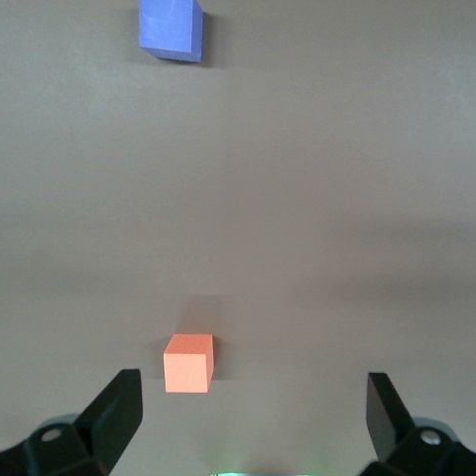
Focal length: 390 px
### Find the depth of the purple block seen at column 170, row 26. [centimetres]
42.9 cm

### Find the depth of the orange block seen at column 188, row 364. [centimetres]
54.3 cm

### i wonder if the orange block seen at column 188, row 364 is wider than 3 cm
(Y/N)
Y

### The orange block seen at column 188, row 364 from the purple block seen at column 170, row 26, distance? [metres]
0.433 m

